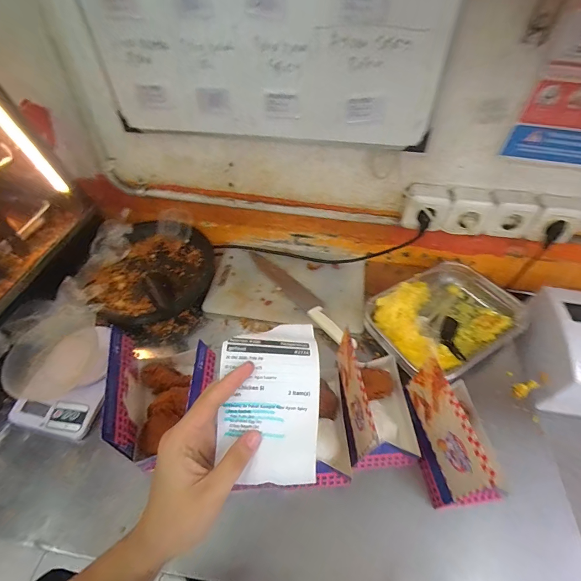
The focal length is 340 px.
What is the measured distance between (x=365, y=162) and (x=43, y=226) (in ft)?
2.240

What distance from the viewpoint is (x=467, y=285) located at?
767 mm

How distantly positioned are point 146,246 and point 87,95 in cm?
32.4

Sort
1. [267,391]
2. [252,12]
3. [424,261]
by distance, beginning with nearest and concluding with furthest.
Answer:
[267,391], [252,12], [424,261]

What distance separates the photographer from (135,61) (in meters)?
0.608

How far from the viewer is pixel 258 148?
69.4cm

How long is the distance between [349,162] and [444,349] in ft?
1.369

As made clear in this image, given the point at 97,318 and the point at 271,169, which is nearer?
the point at 97,318

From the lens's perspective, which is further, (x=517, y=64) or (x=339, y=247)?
(x=339, y=247)

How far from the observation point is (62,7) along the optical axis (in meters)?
0.560

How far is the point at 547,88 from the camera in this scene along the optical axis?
1.811 feet

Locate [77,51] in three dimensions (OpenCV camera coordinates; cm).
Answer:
(-37.6, -42.1, 59.5)

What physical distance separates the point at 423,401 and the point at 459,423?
3.26 inches

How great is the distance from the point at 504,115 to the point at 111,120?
741 mm

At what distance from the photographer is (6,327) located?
0.612 m

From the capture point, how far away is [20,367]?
635 mm

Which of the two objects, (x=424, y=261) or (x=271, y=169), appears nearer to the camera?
(x=271, y=169)

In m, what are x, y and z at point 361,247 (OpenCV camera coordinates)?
(0.177, -0.107, 0.839)

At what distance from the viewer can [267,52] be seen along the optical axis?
555 mm

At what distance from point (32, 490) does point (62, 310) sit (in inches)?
12.18

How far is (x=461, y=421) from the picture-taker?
17.71 inches

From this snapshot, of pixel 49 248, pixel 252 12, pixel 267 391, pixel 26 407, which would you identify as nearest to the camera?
pixel 267 391

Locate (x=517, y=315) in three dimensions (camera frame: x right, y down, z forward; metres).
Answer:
(0.465, 0.050, 0.690)
